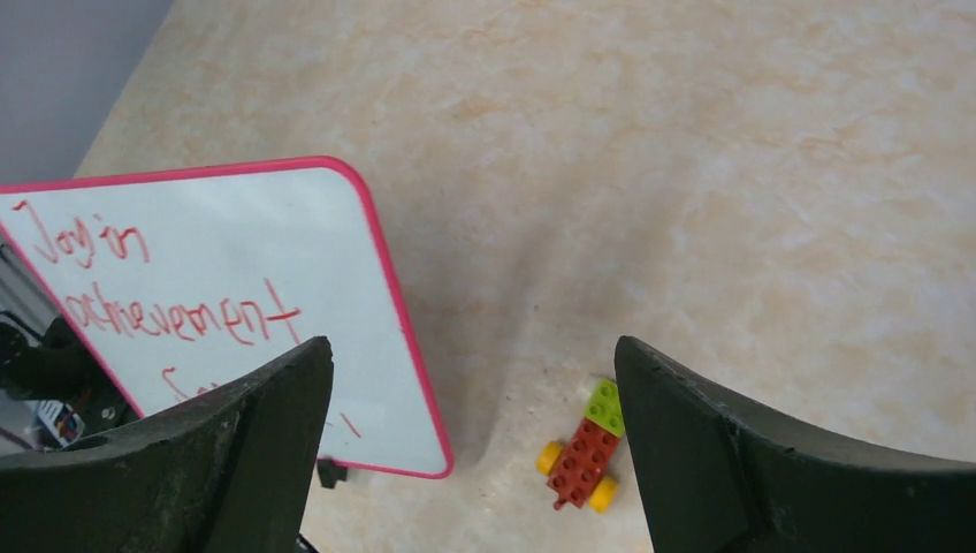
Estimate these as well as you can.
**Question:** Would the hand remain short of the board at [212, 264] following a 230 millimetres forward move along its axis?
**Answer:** no

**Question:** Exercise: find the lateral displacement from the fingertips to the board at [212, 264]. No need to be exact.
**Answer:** left by 191 millimetres

